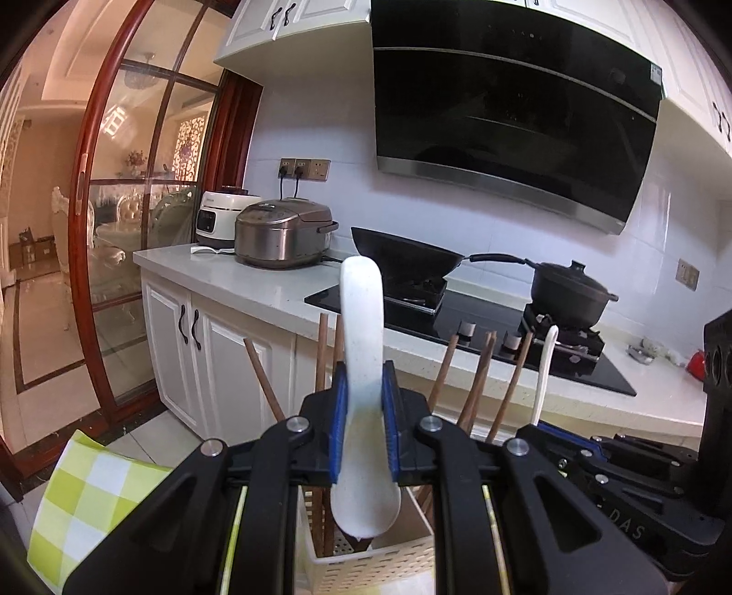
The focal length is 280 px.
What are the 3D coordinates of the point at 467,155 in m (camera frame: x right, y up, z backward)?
(0.324, 0.460, -0.764)

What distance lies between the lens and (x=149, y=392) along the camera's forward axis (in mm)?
1067

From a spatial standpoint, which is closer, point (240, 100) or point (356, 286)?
point (356, 286)

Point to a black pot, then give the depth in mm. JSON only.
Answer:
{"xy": [570, 293], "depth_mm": 536}

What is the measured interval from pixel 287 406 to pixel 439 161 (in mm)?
861

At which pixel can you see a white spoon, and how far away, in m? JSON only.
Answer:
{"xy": [361, 347], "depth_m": 0.109}

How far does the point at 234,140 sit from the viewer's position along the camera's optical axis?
1.158 meters

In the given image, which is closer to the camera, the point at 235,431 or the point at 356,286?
the point at 356,286

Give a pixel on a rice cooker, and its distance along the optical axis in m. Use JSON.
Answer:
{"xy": [281, 238], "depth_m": 0.803}

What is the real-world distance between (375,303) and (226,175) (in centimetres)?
146.0

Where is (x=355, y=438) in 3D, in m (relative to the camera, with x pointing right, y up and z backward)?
(-0.004, -0.060, -0.114)

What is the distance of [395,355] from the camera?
48.2 centimetres

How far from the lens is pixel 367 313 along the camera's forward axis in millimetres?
109

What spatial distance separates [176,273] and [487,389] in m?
0.834

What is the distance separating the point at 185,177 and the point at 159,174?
15.8cm

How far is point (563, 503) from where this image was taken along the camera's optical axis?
0.142ft

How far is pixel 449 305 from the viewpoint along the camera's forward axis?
2.548 feet

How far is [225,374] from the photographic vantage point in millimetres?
728

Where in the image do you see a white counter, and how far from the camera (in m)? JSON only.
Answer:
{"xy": [238, 284], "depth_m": 0.667}

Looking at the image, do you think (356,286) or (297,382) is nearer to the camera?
(356,286)

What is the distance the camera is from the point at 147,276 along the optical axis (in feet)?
2.638

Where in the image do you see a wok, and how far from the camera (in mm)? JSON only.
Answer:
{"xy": [403, 256], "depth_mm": 650}

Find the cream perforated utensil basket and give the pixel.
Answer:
(366, 563)
